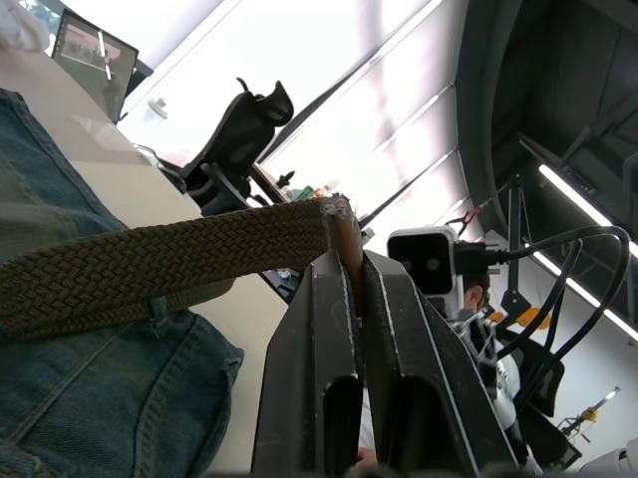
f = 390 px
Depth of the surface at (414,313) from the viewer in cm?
7.0 cm
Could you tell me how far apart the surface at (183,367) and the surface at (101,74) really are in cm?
89.9 cm
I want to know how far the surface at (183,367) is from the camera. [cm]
27.7 cm
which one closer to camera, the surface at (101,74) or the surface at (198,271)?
the surface at (198,271)
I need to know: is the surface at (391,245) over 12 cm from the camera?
yes
